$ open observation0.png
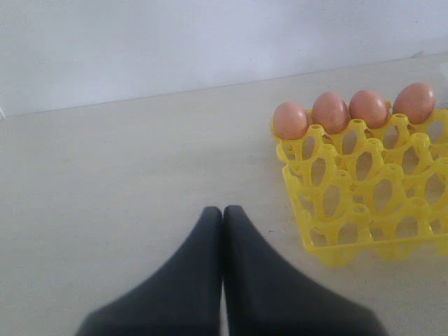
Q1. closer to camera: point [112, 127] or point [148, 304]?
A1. point [148, 304]

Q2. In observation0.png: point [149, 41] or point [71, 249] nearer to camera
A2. point [71, 249]

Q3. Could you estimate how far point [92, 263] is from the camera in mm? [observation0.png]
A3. approximately 294 mm

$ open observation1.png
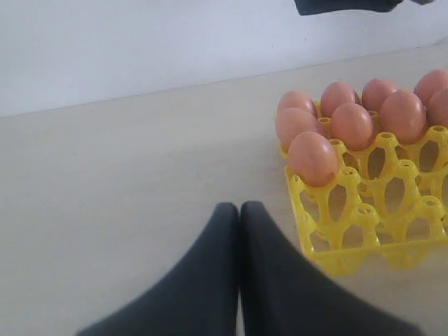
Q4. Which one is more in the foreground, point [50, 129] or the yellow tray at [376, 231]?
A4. the yellow tray at [376, 231]

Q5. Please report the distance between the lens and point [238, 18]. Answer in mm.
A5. approximately 622 mm

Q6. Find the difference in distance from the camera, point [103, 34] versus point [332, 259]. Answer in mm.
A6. approximately 314 mm

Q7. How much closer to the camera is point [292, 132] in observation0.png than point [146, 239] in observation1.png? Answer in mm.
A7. 91 mm

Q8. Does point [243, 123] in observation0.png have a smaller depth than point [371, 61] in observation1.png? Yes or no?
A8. yes

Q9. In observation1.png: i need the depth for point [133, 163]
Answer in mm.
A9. approximately 514 mm

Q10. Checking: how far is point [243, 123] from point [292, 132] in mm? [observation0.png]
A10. approximately 145 mm

